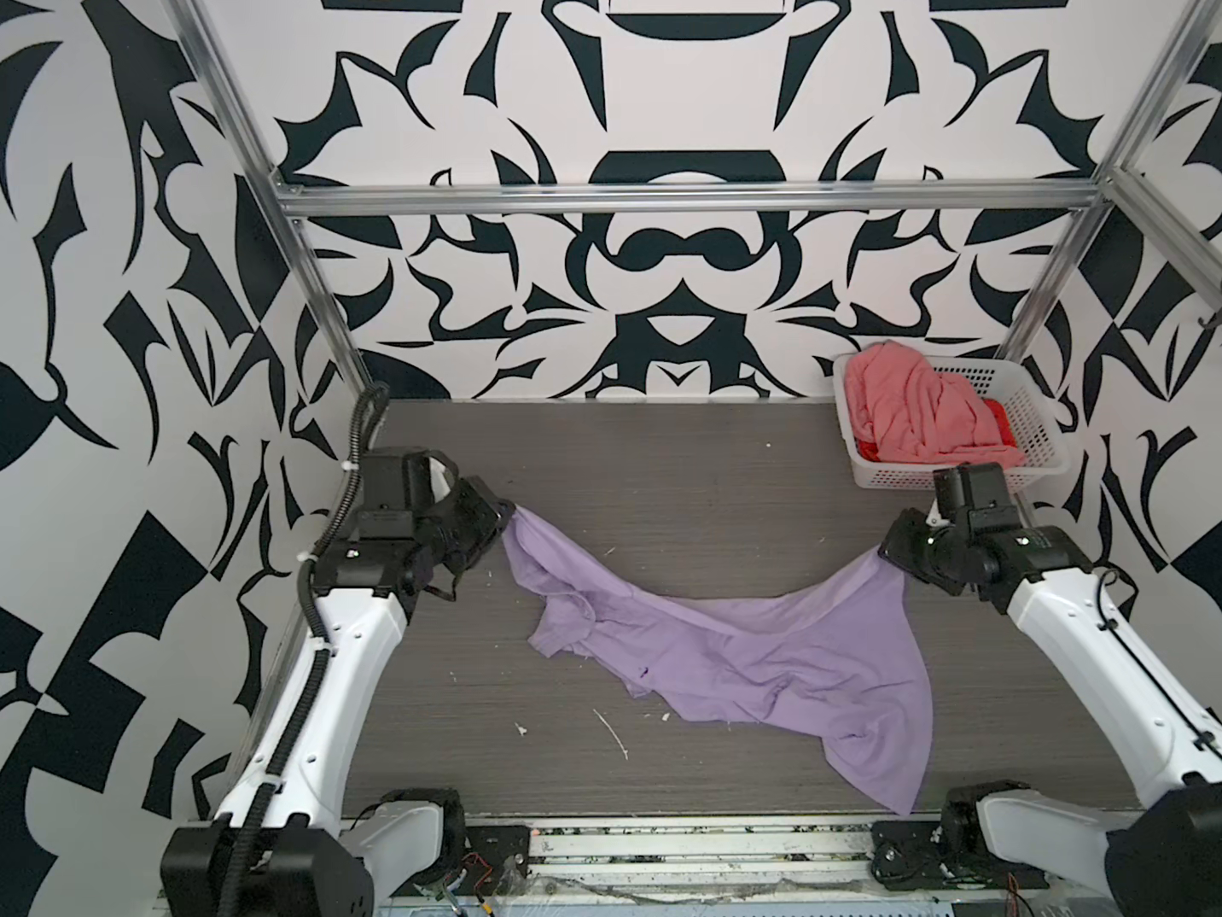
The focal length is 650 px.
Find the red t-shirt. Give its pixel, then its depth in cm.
(865, 450), 112.8 cm
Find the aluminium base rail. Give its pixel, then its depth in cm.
(707, 859), 76.4 cm
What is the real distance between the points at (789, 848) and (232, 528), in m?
0.830
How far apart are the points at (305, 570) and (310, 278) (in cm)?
67.8
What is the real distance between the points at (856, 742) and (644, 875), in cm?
30.7
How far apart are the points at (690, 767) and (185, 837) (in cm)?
57.2
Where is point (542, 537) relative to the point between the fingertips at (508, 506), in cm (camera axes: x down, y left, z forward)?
4.2, -3.7, 3.4
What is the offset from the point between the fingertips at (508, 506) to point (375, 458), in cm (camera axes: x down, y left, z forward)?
-5.6, 7.1, -22.0
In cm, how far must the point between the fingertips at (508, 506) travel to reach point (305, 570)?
28.2
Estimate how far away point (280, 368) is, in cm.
100.2
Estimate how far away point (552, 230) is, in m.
1.016
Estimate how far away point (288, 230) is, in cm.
97.6
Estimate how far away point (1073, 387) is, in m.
1.041
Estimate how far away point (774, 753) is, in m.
0.838
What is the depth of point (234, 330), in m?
0.883
